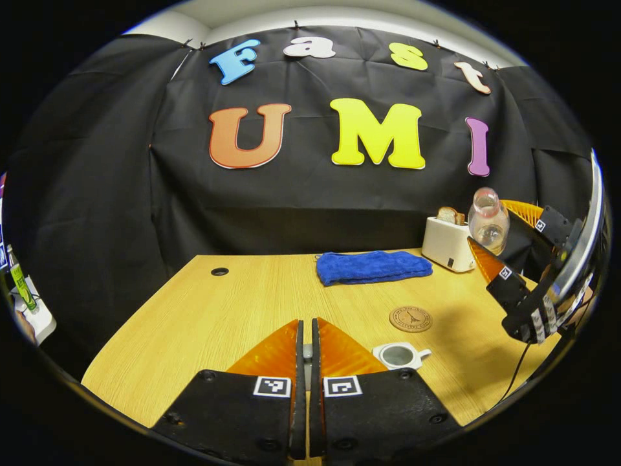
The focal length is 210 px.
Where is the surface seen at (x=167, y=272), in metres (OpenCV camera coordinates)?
(-0.581, 0.178, 0.684)

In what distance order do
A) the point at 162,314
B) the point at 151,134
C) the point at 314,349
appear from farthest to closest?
the point at 151,134
the point at 162,314
the point at 314,349

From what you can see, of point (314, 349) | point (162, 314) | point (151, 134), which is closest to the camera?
point (314, 349)

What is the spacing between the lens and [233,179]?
647mm

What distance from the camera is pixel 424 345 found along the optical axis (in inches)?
10.39

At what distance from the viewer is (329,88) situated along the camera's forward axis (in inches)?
22.56

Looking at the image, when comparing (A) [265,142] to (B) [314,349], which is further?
(A) [265,142]

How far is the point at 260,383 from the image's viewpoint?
0.199 ft

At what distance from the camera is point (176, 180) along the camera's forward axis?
0.626 meters

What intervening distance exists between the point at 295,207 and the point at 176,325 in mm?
518

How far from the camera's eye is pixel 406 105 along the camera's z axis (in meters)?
0.567

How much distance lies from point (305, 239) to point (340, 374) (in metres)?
0.636

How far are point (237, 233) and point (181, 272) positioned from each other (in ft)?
0.834

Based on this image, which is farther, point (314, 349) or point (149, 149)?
point (149, 149)

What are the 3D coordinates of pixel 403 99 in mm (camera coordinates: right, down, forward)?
(350, -569, 564)

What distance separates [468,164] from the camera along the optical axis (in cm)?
60.9

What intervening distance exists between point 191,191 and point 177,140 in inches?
9.58

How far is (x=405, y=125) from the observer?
59.2 cm

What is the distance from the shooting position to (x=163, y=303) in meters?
0.352

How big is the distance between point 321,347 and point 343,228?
2.009 ft

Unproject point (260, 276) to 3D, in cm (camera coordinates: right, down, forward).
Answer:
(-13.8, 13.6, 54.4)

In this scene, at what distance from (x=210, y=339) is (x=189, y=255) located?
0.532 metres
